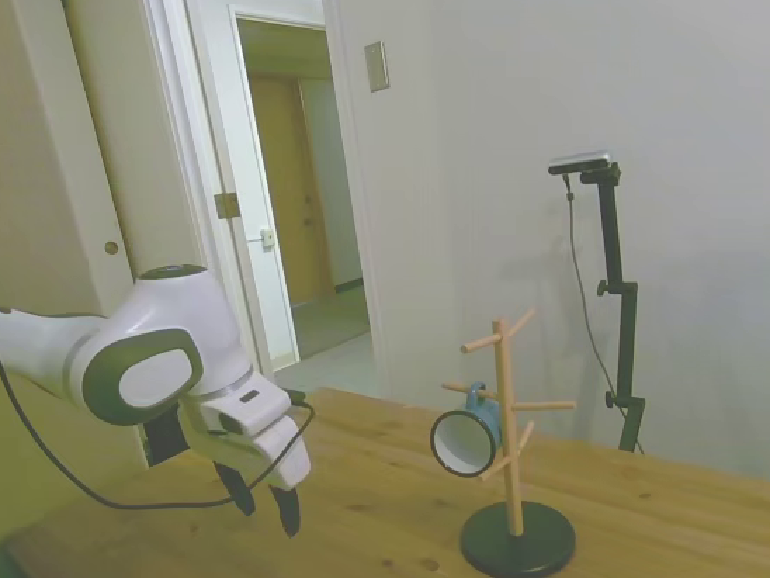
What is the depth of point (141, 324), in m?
0.532
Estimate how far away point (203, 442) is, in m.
0.693
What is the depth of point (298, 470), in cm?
61.4
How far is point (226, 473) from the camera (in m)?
0.709
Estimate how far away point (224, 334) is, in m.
0.589
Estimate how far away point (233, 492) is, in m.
0.724
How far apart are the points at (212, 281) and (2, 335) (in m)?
0.199
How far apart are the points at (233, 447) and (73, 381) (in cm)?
19.3
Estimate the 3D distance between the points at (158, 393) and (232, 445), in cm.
14.5
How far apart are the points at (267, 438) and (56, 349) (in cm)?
22.7
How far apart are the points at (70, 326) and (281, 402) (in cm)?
23.0
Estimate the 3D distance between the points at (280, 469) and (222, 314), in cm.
17.7
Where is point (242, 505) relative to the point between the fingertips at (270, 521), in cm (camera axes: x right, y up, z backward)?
-4.0, 1.7, -1.1
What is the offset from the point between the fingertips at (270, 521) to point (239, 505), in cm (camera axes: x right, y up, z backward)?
-4.4, 1.6, -1.2
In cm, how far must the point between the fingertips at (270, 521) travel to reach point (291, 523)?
5.3
